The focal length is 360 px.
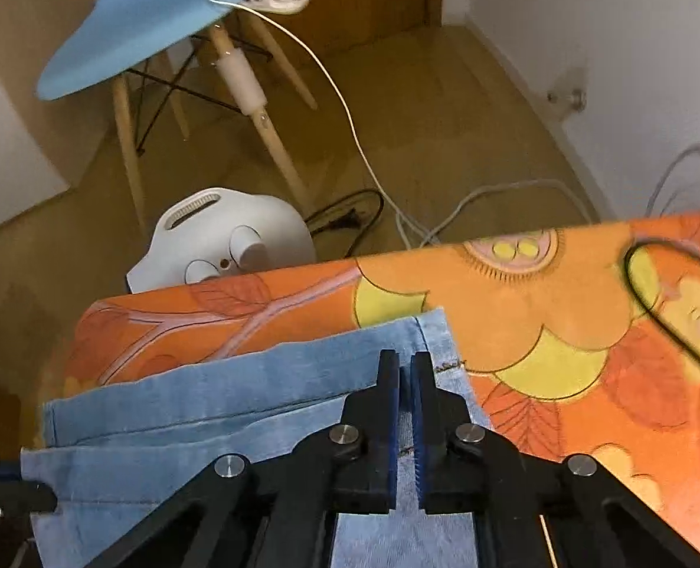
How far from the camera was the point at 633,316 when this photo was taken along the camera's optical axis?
144 millimetres

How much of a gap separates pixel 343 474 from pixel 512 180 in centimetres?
70.7

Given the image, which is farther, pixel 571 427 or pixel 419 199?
pixel 419 199

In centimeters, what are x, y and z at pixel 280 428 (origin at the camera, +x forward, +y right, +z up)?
(13.3, -2.8, -5.7)

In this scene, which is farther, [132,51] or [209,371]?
[132,51]

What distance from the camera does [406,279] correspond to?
177 millimetres

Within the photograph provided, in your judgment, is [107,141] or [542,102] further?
[107,141]

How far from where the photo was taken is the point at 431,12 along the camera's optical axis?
1.01 meters

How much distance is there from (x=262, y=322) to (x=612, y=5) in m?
0.75

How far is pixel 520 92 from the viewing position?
0.79m

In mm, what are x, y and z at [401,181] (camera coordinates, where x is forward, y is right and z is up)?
(687, 99, 201)

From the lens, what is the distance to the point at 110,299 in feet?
0.68

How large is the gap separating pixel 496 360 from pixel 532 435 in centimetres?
3.8

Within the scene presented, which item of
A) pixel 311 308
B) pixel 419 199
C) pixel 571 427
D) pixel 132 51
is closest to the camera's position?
pixel 571 427

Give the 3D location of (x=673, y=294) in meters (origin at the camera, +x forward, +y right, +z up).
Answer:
(0.145, 0.183, -0.007)

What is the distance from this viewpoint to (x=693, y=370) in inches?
4.76

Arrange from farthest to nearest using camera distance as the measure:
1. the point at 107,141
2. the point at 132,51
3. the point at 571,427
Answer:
the point at 107,141
the point at 132,51
the point at 571,427

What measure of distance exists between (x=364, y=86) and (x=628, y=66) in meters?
0.67

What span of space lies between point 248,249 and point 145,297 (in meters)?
0.19

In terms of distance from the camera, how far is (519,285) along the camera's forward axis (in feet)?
0.54

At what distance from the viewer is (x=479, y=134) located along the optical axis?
72.3 cm

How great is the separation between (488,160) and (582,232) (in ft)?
1.89

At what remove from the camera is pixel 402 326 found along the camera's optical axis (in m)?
0.16
